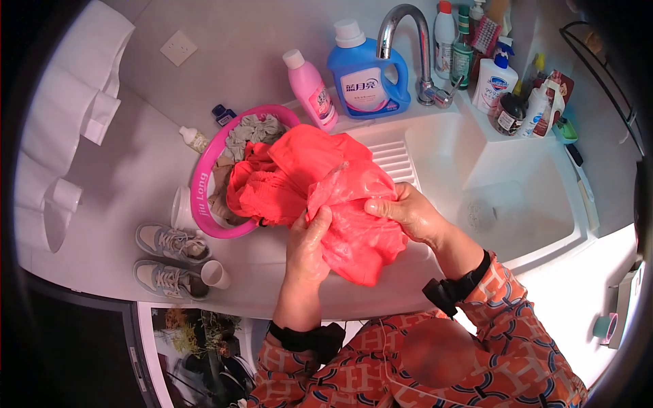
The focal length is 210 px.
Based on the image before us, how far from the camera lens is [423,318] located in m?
0.284

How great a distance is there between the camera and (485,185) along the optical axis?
495 millimetres

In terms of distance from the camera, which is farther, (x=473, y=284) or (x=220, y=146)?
(x=220, y=146)

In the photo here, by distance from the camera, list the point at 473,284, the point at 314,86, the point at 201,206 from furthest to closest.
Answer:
the point at 201,206 → the point at 314,86 → the point at 473,284

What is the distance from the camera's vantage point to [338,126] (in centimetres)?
52.3

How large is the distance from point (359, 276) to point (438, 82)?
56.0 cm

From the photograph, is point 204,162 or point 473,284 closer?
point 473,284

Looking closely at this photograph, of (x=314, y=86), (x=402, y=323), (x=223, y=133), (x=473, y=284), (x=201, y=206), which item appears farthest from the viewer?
(x=223, y=133)

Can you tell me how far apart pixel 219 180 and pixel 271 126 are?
0.218 m

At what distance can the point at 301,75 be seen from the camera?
376 millimetres

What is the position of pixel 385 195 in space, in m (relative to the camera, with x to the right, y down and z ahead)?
(0.069, -0.017, 0.261)

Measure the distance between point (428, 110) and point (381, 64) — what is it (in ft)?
0.741

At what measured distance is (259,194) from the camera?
1.120 feet

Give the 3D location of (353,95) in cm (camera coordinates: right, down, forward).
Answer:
(5.1, -26.4, 43.5)

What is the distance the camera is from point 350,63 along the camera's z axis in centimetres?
35.9

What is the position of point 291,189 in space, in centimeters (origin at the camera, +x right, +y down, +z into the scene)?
(-6.7, -3.2, 34.5)

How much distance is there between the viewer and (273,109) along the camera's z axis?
47.2 centimetres

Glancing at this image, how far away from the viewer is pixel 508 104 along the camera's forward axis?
0.262m

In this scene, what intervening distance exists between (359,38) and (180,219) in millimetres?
600

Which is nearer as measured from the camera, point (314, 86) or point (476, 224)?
point (314, 86)

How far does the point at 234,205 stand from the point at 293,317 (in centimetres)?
27.9

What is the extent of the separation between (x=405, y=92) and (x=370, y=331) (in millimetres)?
525

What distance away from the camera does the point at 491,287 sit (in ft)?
0.685
